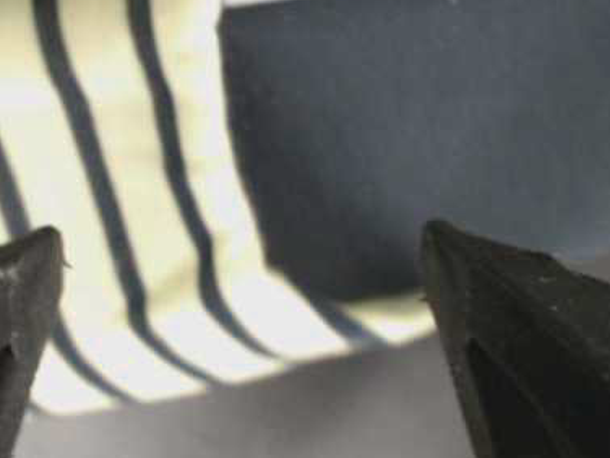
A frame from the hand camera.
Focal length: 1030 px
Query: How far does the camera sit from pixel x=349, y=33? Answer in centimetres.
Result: 22.5
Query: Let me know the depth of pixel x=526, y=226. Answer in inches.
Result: 9.6
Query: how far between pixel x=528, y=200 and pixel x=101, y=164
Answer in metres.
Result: 0.099
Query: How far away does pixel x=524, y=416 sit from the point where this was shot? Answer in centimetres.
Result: 13.8
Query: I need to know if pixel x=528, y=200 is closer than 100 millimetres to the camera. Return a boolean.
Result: false
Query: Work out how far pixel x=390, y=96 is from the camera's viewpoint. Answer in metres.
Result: 0.231
